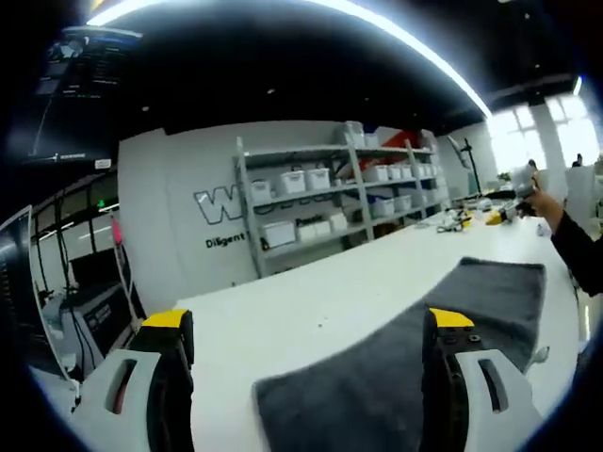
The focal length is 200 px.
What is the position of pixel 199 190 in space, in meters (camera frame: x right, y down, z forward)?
(-1.393, -0.455, 2.357)

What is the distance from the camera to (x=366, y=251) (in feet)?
3.502

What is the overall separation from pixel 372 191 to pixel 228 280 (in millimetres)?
2910

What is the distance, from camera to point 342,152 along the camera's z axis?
2.775m

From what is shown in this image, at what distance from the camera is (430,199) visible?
3695 millimetres

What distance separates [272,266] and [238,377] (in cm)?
238.6

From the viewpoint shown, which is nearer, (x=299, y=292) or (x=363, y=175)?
(x=299, y=292)

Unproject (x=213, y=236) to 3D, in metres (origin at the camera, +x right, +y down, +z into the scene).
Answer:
(-1.186, 0.152, 2.409)

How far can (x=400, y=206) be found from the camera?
3.258 m

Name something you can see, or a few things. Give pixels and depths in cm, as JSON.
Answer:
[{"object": "dozen white storage bins", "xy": [292, 182], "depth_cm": 219.4}]

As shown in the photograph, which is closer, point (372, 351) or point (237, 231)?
point (372, 351)

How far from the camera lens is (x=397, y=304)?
1.474ft

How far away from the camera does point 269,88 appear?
82.63 inches

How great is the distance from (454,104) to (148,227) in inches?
239.61

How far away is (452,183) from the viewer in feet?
14.909

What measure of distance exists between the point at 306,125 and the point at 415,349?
11.249ft

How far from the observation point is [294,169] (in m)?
2.925

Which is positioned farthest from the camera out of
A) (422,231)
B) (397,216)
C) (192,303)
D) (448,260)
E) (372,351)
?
(397,216)
